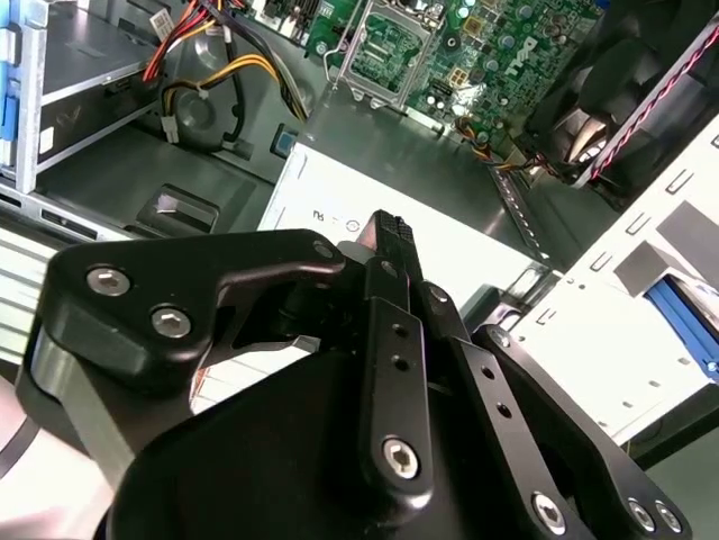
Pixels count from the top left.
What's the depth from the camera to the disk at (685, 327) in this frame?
About 32.4 cm.

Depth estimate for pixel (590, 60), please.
About 23.8 cm.

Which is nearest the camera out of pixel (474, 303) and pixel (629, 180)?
Pixel (629, 180).

